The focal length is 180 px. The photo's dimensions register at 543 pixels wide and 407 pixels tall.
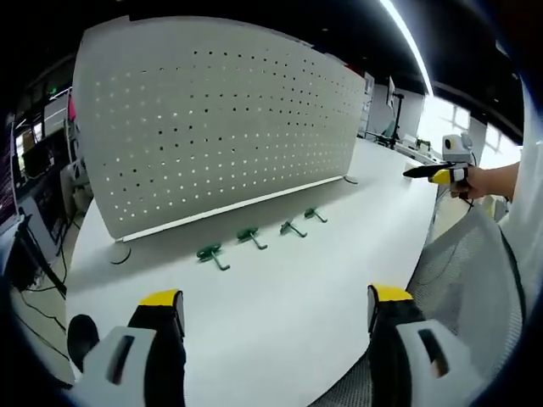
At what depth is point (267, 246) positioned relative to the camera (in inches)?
11.67

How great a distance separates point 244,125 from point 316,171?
0.267 m

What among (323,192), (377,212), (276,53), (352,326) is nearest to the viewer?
(352,326)

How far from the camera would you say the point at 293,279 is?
0.246 meters

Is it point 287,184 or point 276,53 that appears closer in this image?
point 276,53

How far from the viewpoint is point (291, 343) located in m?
0.163

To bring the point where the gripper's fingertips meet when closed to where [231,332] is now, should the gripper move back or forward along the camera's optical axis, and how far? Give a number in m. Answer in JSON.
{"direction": "forward", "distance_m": 0.043}

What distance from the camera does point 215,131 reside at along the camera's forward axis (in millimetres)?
275

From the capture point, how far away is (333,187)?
52.7cm

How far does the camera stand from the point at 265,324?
0.600ft

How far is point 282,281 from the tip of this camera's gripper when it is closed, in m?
0.130

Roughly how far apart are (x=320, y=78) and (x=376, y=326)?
460mm

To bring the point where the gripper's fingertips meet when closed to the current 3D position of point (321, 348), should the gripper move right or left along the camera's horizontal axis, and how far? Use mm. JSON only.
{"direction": "right", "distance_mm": 57}

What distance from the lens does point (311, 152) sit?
0.446m

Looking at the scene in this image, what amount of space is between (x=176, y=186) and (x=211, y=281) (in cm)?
17.0

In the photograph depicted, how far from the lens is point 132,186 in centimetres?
22.4

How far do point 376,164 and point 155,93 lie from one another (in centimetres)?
101.8

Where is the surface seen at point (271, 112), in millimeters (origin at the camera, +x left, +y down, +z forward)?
(7, -187, 318)

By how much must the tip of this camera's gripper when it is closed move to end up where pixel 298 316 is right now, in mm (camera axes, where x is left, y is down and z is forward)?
(-32, 87, 71)

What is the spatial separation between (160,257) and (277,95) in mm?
365

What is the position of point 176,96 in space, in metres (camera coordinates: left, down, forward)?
(0.147, -0.168, 0.203)

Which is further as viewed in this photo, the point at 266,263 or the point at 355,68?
the point at 355,68

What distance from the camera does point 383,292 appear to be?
0.270ft

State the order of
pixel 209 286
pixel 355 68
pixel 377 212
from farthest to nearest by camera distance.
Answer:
pixel 355 68 > pixel 377 212 > pixel 209 286

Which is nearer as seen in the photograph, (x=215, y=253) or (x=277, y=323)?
(x=277, y=323)

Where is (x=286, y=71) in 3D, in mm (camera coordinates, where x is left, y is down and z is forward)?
(-24, -271, 283)

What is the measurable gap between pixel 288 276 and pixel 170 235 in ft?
0.724
